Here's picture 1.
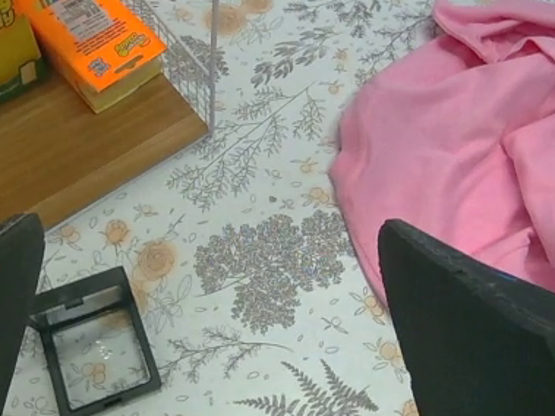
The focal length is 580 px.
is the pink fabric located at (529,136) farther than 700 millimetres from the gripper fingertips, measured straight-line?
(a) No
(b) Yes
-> (a) No
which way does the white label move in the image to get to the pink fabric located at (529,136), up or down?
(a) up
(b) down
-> (b) down
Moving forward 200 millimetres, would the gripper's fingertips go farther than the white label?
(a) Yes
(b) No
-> (b) No
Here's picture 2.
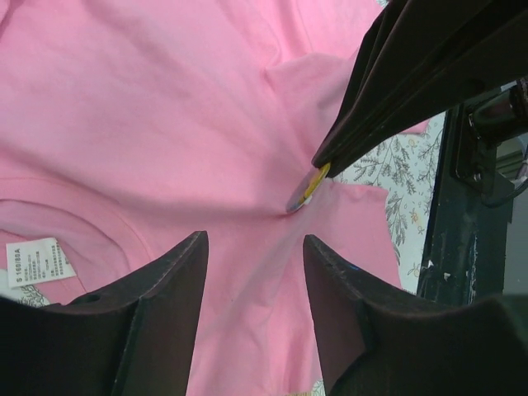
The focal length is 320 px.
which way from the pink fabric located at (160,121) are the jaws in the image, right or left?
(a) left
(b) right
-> (b) right
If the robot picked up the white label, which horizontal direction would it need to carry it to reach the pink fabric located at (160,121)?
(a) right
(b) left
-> (a) right
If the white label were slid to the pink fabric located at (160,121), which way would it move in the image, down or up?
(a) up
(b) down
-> (a) up
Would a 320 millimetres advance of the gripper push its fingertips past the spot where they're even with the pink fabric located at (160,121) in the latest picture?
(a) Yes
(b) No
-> (a) Yes
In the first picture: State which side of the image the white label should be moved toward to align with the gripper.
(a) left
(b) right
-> (b) right
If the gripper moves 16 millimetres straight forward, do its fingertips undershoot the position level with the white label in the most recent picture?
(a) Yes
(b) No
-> (a) Yes
